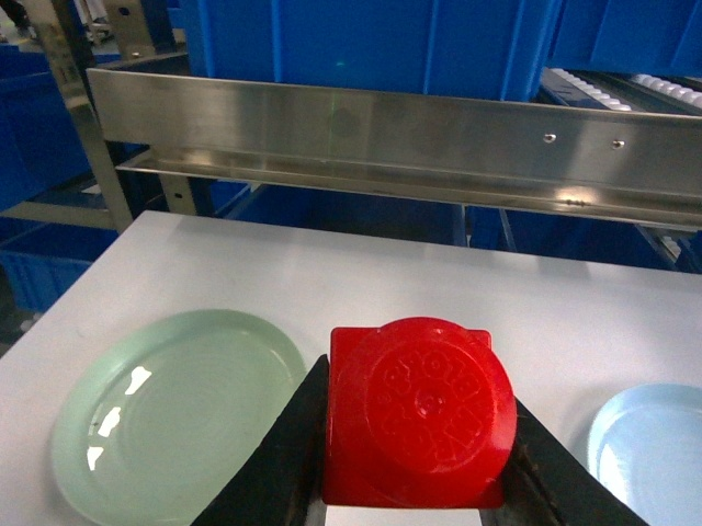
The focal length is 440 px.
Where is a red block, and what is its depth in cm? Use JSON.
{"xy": [415, 412], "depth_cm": 6.8}
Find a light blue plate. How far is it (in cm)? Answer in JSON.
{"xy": [649, 450], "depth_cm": 32.7}
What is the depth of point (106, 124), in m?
0.45
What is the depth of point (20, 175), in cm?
66.1
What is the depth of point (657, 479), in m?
0.31
